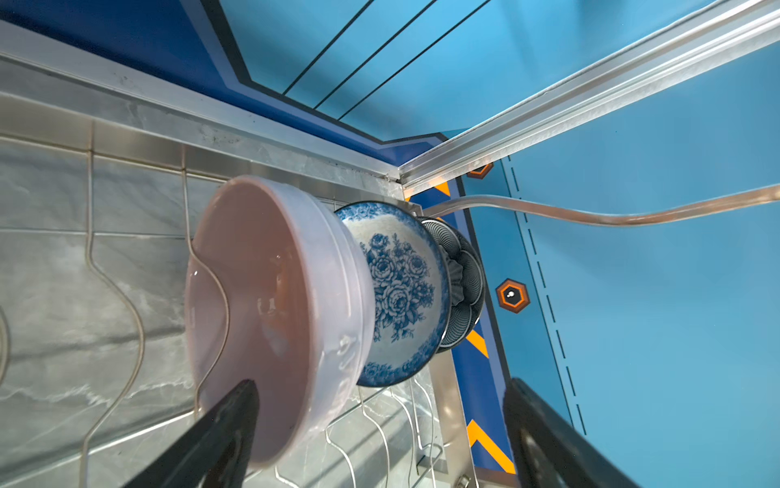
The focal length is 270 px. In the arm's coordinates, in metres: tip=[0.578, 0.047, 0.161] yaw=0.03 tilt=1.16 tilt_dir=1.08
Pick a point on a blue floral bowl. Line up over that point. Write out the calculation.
Blue floral bowl: pixel (397, 287)
Going straight down, the gripper lands at: (351, 393)
Offset right in the image: about 0.092 m
Offset up in the image: about 0.069 m
Image right, in the arm's axes = (cos(yaw), sin(yaw)) = (cos(0.03), sin(0.03)) = (1.000, 0.030)
Image up, in the arm's axes = (-sin(yaw), cos(yaw)) = (-0.030, 1.000)
Move = offset right * image right + offset up * image up = 0.092 * (1.000, 0.030) + 0.069 * (-0.030, 1.000) = (0.090, 0.072) m
New position = tip + move = (0.578, 0.047) + (0.090, 0.072) = (0.668, 0.119) m
Length of the move = sqrt(0.090^2 + 0.072^2) = 0.115 m
Lined up before moving (within 0.02 m)? 0.115 >= 0.02, so no
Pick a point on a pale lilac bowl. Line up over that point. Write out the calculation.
Pale lilac bowl: pixel (269, 296)
Going straight down, the gripper lands at: (351, 393)
Offset right in the image: about -0.007 m
Offset up in the image: about 0.045 m
Image right, in the arm's axes = (cos(yaw), sin(yaw)) = (cos(0.03), sin(0.03)) = (1.000, 0.030)
Image up, in the arm's axes = (-sin(yaw), cos(yaw)) = (-0.030, 1.000)
Move = offset right * image right + offset up * image up = -0.007 * (1.000, 0.030) + 0.045 * (-0.030, 1.000) = (-0.008, 0.045) m
New position = tip + move = (0.578, 0.047) + (-0.008, 0.045) = (0.570, 0.092) m
Length of the move = sqrt((-0.008)^2 + 0.045^2) = 0.046 m
Lined up before moving (within 0.02 m)? 0.046 >= 0.02, so no
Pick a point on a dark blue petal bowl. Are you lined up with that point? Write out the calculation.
Dark blue petal bowl: pixel (464, 279)
Going straight down, the gripper lands at: (351, 393)
Offset right in the image: about 0.157 m
Offset up in the image: about 0.085 m
Image right, in the arm's axes = (cos(yaw), sin(yaw)) = (cos(0.03), sin(0.03)) = (1.000, 0.030)
Image up, in the arm's axes = (-sin(yaw), cos(yaw)) = (-0.030, 1.000)
Move = offset right * image right + offset up * image up = 0.157 * (1.000, 0.030) + 0.085 * (-0.030, 1.000) = (0.154, 0.090) m
New position = tip + move = (0.578, 0.047) + (0.154, 0.090) = (0.732, 0.137) m
Length of the move = sqrt(0.154^2 + 0.090^2) = 0.178 m
Lined up (within 0.02 m)? 0.178 >= 0.02, so no
